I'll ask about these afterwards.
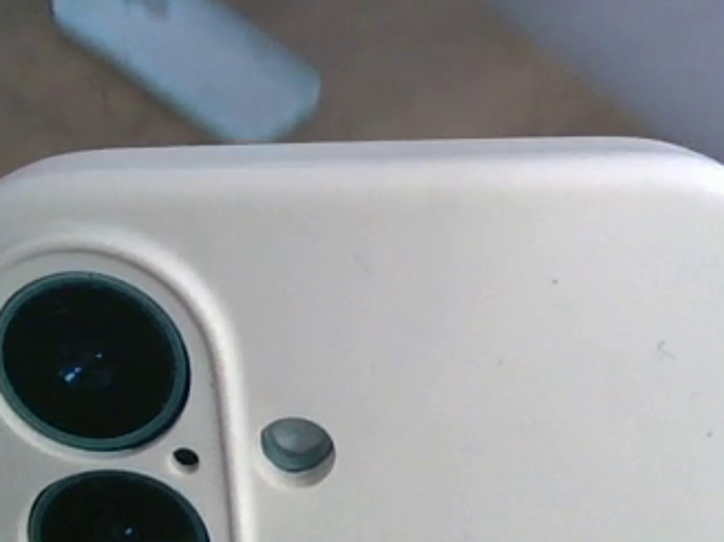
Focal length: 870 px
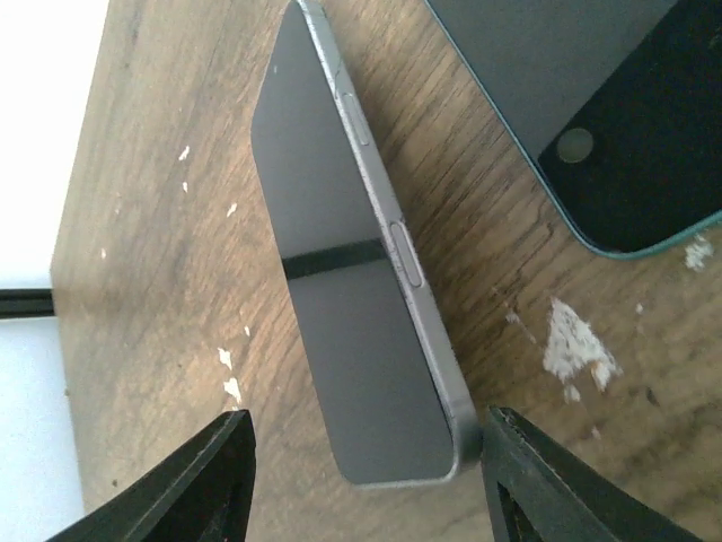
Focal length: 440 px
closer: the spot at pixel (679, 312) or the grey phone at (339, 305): spot at pixel (679, 312)
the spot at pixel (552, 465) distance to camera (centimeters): 6.6
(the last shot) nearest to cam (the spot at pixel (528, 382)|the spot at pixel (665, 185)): spot at pixel (665, 185)
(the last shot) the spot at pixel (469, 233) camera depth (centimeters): 11.9
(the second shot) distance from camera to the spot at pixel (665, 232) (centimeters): 8.1
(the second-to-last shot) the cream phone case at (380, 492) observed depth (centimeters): 7.4
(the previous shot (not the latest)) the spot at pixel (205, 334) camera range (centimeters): 6.9
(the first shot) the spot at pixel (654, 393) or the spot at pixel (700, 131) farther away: spot at pixel (700, 131)
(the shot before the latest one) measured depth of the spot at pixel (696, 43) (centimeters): 63.2
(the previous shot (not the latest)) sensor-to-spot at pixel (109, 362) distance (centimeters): 7.1
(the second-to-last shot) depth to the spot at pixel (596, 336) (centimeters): 7.0
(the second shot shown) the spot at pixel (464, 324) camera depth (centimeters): 12.0
